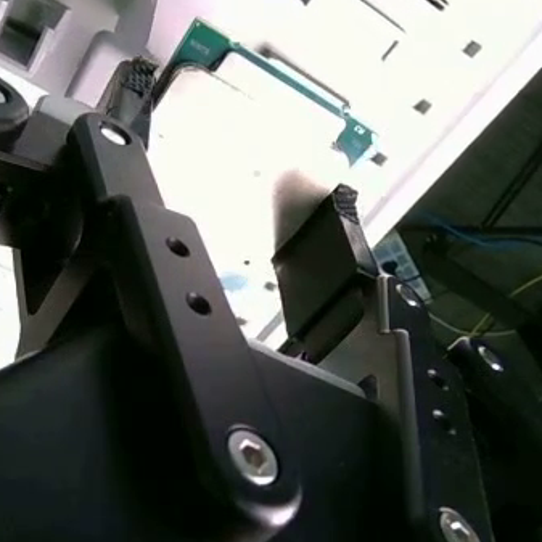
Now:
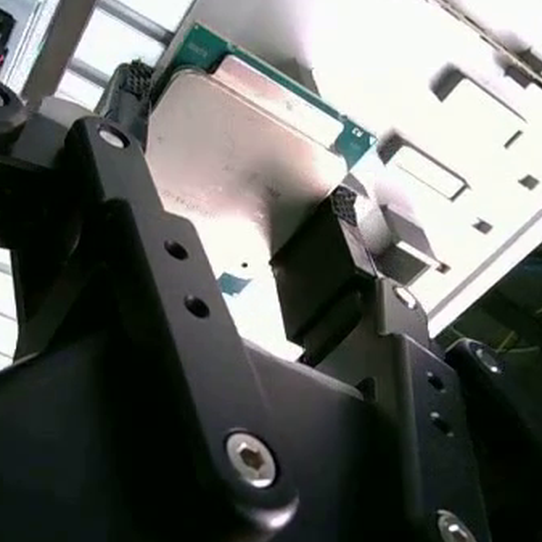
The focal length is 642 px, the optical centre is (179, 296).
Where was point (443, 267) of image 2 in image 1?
hidden
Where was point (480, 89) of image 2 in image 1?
out of view
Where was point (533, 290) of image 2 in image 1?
[506, 271]
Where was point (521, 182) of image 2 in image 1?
[413, 105]
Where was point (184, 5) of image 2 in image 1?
out of view
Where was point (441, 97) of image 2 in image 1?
[309, 2]
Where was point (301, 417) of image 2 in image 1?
on the gripper
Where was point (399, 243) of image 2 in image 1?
hidden
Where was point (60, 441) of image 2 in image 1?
on the gripper
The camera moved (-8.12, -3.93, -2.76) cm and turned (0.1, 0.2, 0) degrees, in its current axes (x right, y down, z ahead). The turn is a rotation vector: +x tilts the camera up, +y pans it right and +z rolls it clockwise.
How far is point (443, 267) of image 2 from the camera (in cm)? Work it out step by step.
Match in image 1: hidden, so can't triangulate
Depth by eye: about 44.6 cm
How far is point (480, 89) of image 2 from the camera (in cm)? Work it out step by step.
Match in image 1: out of view, so can't triangulate
Depth by eye: about 35.0 cm
